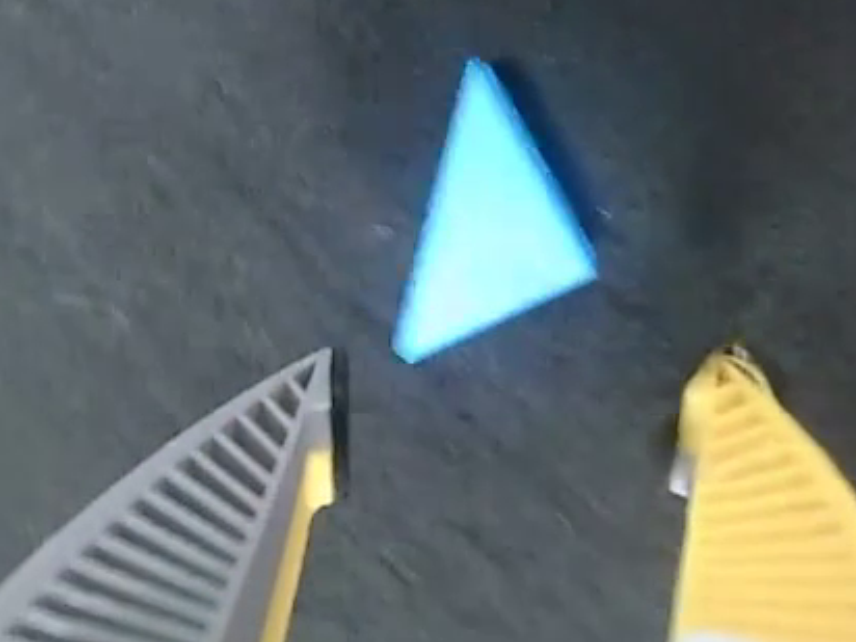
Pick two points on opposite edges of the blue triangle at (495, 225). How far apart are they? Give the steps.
Real size ≈ 2.5 cm
Endpoints: (429, 208), (592, 251)
Size in the image = √((592 − 429)² + (251 − 208)²) = 169 px
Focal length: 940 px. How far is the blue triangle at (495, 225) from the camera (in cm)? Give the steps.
Distance from the camera = focal length × real size / size in the image = 940 × 2.5 / 169 = 13.9 cm
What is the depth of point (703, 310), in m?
0.146
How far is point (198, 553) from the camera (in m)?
0.090
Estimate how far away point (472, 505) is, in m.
0.167
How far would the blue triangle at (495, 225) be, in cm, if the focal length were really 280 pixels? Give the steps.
Distance from the camera = focal length × real size / size in the image = 280 × 2.5 / 169 = 4.1 cm
